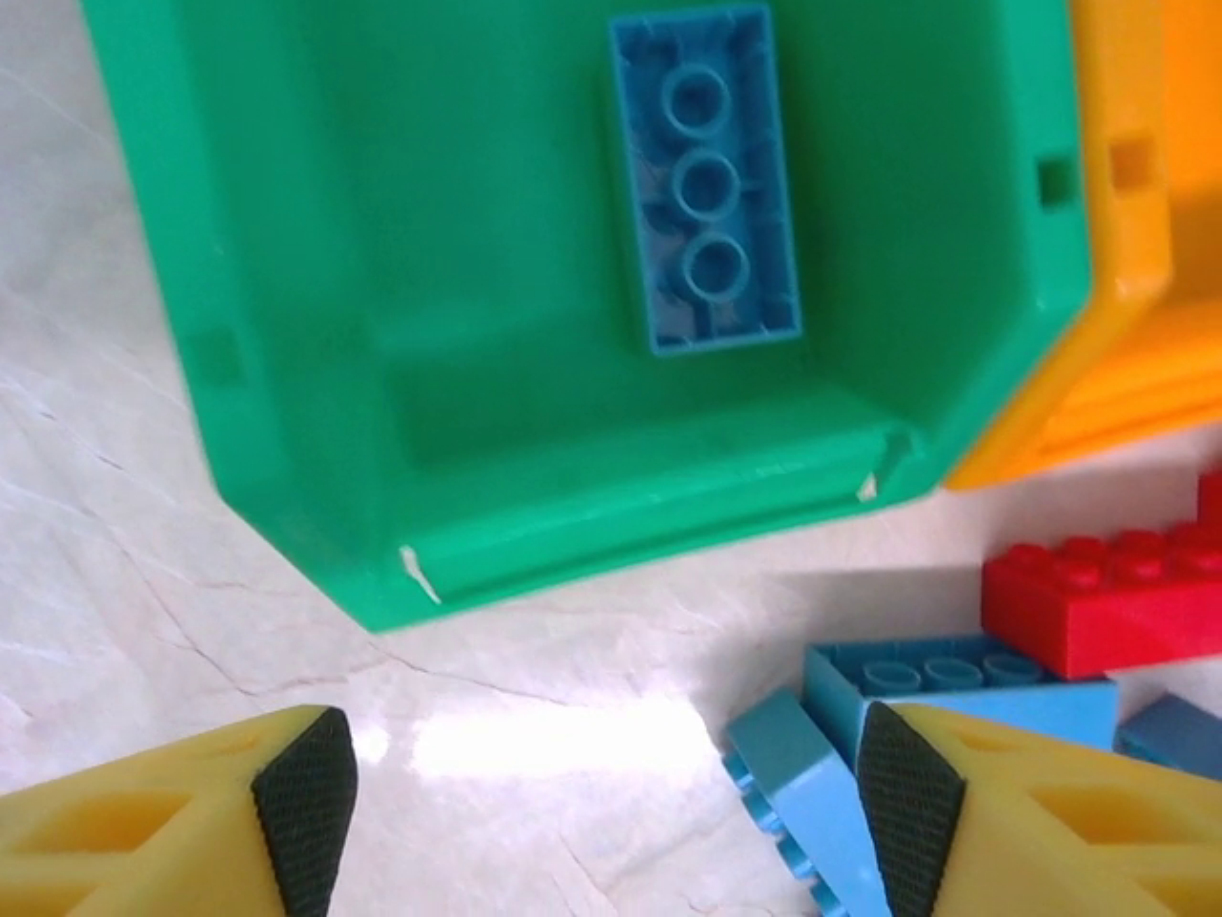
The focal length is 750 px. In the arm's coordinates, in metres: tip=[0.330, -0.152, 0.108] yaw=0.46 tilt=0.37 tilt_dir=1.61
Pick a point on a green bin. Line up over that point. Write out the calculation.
Green bin: pixel (287, 476)
Going straight down, the gripper lands at: (558, 604)
Offset right in the picture ≈ -0.039 m
Offset up in the picture ≈ 0.033 m
Picture right, in the arm's axes = (cos(yaw), sin(yaw)) = (cos(0.46), sin(0.46)) = (0.896, 0.444)
Picture up, in the arm's axes = (-sin(yaw), cos(yaw)) = (-0.444, 0.896)
Move = offset right · picture right + offset up · picture up = -0.039 · (0.896, 0.444) + 0.033 · (-0.444, 0.896) = (-0.050, 0.012) m
New position = tip + move = (0.330, -0.152) + (-0.050, 0.012) = (0.280, -0.140) m
Length of the move = √((-0.050)² + 0.012²) = 0.051 m
Lined up already (within 0.02 m)? 0.051 ≥ 0.02, so no
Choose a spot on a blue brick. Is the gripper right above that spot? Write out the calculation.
Blue brick: pixel (793, 791)
Going straight down, the gripper lands at: (558, 604)
Offset right in the picture ≈ 0.052 m
Offset up in the picture ≈ -0.047 m
Picture right, in the arm's axes = (cos(yaw), sin(yaw)) = (cos(0.46), sin(0.46)) = (0.896, 0.444)
Picture up, in the arm's axes = (-sin(yaw), cos(yaw)) = (-0.444, 0.896)
Move = offset right · picture right + offset up · picture up = 0.052 · (0.896, 0.444) + (-0.047) · (-0.444, 0.896) = (0.067, -0.019) m
New position = tip + move = (0.330, -0.152) + (0.067, -0.019) = (0.397, -0.171) m
Length of the move = √(0.067² + (-0.019)²) = 0.070 m
Lined up (within 0.02 m)? 0.070 ≥ 0.02, so no
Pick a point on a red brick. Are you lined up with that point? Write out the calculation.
Red brick: pixel (1116, 602)
Going straight down, the gripper lands at: (558, 604)
Offset right in the picture ≈ 0.125 m
Offset up in the picture ≈ -0.006 m
Picture right, in the arm's axes = (cos(yaw), sin(yaw)) = (cos(0.46), sin(0.46)) = (0.896, 0.444)
Picture up, in the arm's axes = (-sin(yaw), cos(yaw)) = (-0.444, 0.896)
Move = offset right · picture right + offset up · picture up = 0.125 · (0.896, 0.444) + (-0.006) · (-0.444, 0.896) = (0.115, 0.050) m
New position = tip + move = (0.330, -0.152) + (0.115, 0.050) = (0.445, -0.102) m
Length of the move = √(0.115² + 0.050²) = 0.125 m
Lined up (within 0.02 m)? 0.125 ≥ 0.02, so no
